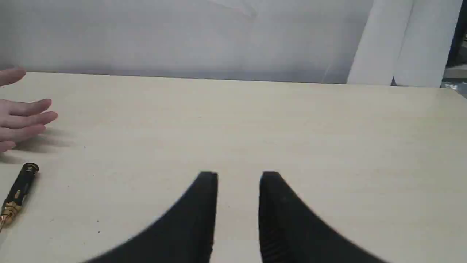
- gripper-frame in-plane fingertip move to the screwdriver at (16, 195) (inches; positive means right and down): (-9.1, 5.1)
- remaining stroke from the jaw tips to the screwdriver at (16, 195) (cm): 18.8
